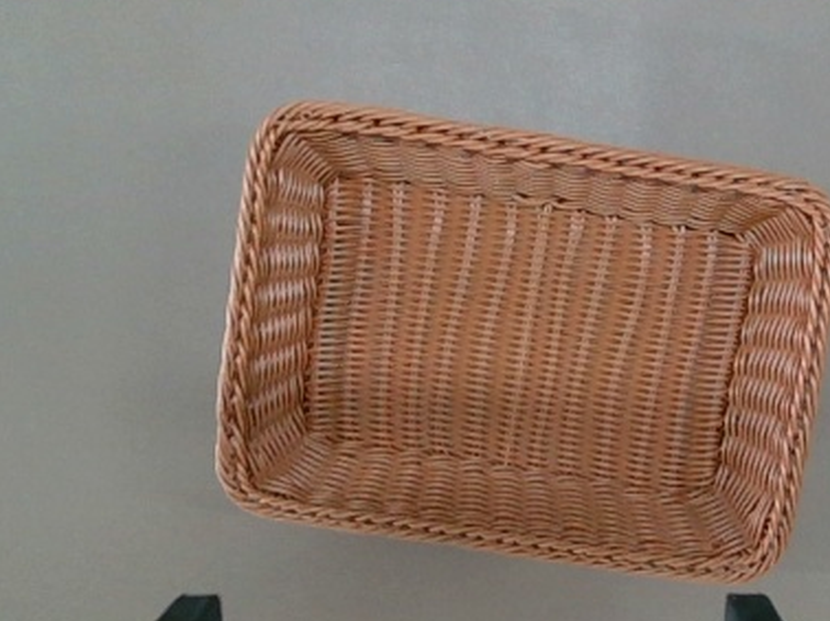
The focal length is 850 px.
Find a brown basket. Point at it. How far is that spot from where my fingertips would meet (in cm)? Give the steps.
Where the fingertips would meet: pixel (476, 614), depth ~ 16.4 cm
Brown basket: pixel (514, 343), depth ~ 56.3 cm
Ahead = object depth - fingertip depth = 56.3 - 16.4 = 39.9 cm
Right of the fingertips ~ 0.1 cm
Down from the fingertips ~ -2.9 cm
Distance = sqrt(ahead**2 + right**2 + down**2) = sqrt(39.9**2 + 0.1**2 + (-2.9)**2) = 40.0 cm
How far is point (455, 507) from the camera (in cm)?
53.8
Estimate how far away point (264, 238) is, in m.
0.48
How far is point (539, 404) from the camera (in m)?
0.57
